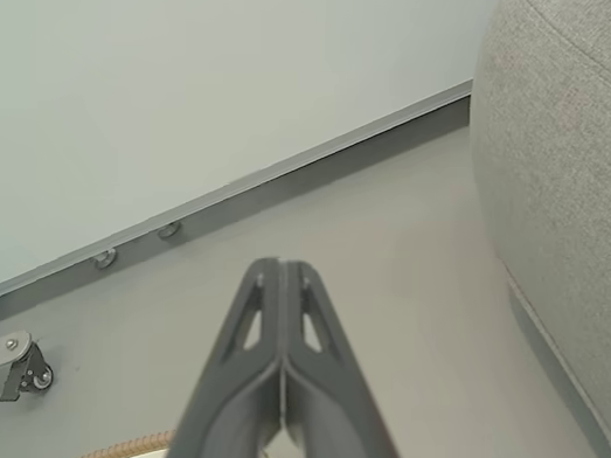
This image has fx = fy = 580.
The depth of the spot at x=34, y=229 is 72.7 cm.
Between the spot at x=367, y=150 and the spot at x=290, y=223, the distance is 15.2 cm.
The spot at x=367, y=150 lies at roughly 80.3 cm from the camera.
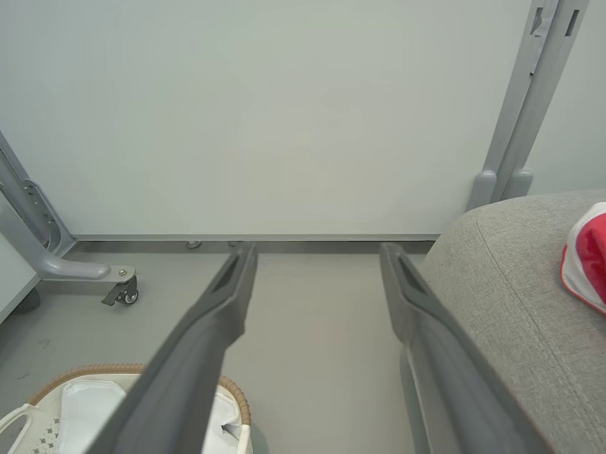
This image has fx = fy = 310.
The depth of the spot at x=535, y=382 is 20.7 cm.
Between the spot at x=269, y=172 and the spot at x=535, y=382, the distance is 51.8 cm.
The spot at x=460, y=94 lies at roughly 50.4 cm from the camera.
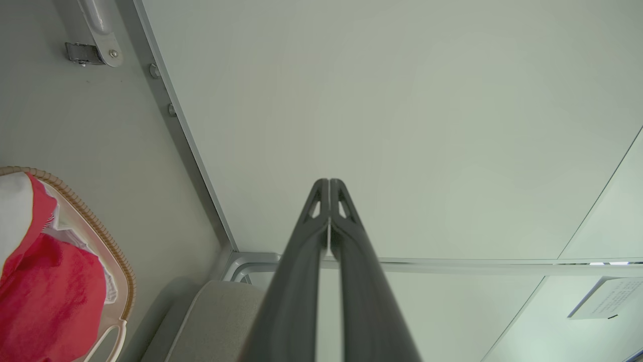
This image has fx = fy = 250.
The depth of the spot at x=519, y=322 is 99.1 cm.
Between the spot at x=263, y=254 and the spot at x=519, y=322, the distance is 110.4 cm.
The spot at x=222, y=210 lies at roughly 81.8 cm from the camera.
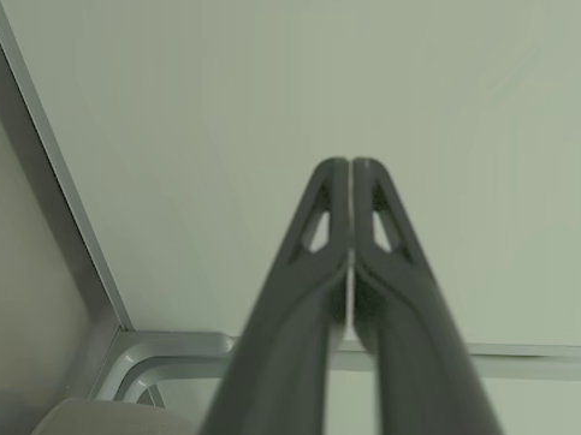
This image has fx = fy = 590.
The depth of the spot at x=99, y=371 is 104.4 cm.
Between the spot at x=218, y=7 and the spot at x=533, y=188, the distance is 40.8 cm.
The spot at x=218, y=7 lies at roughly 58.9 cm from the camera.
